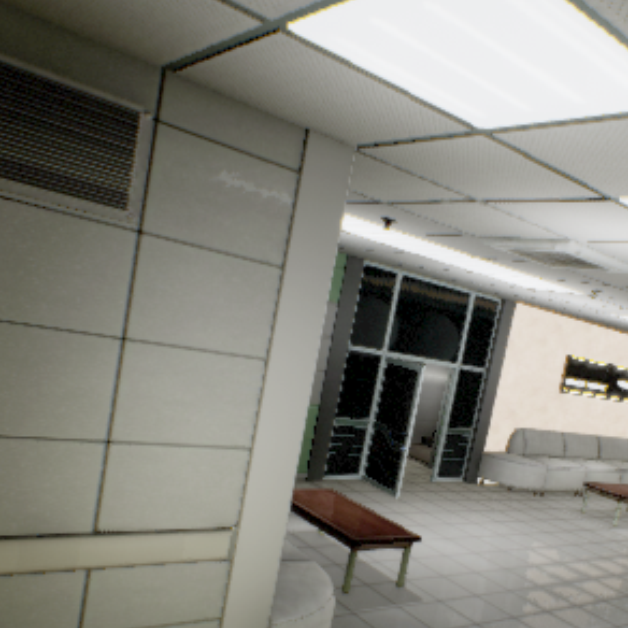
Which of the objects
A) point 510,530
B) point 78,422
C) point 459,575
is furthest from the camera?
point 510,530

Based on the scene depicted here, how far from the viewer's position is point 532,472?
11.3 m

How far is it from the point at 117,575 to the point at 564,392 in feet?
36.2

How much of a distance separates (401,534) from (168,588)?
3.15m

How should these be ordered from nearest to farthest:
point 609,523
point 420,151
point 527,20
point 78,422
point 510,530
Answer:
point 527,20 < point 78,422 < point 420,151 < point 510,530 < point 609,523

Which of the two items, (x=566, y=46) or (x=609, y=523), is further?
(x=609, y=523)

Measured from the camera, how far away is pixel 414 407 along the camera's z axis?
31.9 ft

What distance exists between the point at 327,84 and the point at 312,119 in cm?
56

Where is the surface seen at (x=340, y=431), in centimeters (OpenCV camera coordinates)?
(45, 180, 1026)

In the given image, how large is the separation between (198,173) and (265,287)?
2.04 feet

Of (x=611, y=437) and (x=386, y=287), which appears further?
(x=611, y=437)

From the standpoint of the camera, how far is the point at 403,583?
245 inches

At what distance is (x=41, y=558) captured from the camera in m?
3.19

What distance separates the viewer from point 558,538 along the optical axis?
29.1ft

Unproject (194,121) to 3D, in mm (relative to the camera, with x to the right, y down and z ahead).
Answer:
(-504, -838, 3448)

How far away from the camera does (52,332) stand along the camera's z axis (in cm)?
320

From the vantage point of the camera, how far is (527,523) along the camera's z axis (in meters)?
9.46

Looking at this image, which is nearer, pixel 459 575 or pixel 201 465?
pixel 201 465

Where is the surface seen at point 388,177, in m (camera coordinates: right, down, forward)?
(0.48, -0.80, 4.35)

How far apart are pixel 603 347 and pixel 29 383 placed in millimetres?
12411

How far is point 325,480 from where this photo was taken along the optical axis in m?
10.1

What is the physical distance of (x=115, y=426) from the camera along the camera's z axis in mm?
3364

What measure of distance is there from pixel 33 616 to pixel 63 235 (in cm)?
173
